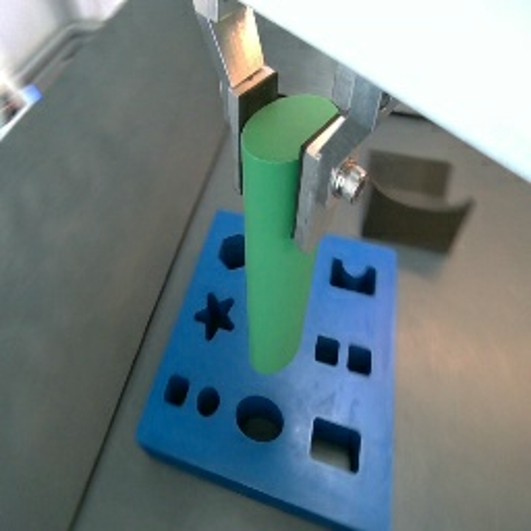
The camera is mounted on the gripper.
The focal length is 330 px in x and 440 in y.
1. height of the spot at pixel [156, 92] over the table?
9.5 centimetres.
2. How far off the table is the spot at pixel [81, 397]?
3.5 centimetres.
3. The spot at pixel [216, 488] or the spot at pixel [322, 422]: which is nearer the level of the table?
The spot at pixel [216, 488].
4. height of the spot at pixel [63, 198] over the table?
11.4 centimetres.
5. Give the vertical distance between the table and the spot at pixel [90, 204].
9.5 centimetres.
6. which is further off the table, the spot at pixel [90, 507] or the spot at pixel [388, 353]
The spot at pixel [388, 353].
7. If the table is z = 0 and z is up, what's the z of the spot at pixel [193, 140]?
3.6 centimetres.
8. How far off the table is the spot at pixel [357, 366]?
1.9 centimetres.
